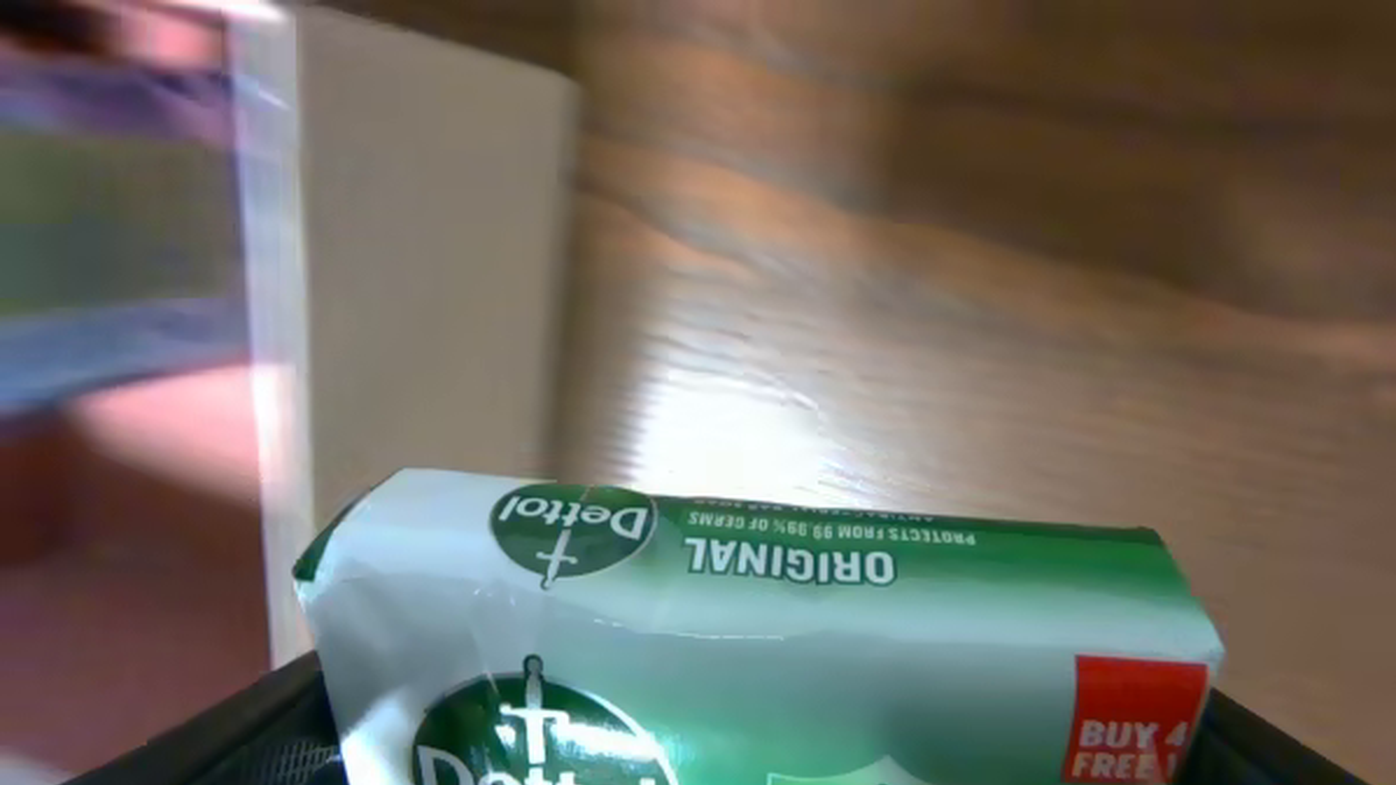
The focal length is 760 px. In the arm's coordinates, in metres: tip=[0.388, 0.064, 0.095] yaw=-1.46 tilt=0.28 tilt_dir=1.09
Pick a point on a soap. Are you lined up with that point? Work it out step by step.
Soap: at (767, 676)
Going straight down, the gripper lands at: (835, 441)
Error right in the image ≈ 0.009 m (measured in the arm's xy plane; from this camera angle, the point appears left of the landing spot)
Error up in the image ≈ 0.021 m (measured in the arm's xy plane; from this camera angle, the point appears below the landing spot)
Image right, in the arm's axes = (cos(yaw), sin(yaw)) = (cos(-1.46), sin(-1.46)) = (0.111, -0.994)
Image up, in the arm's axes = (-sin(yaw), cos(yaw)) = (0.994, 0.111)
Move = error right × image right + error up × image up = 0.009 × (0.111, -0.994) + 0.021 × (0.994, 0.111) = (0.022, -0.007) m
New position = tip + move = (0.388, 0.064) + (0.022, -0.007) = (0.410, 0.057) m
Distance to move = √(0.022² + (-0.007)²) = 0.023 m
Lined up (within 0.02 m)? 0.023 ≥ 0.02, so no
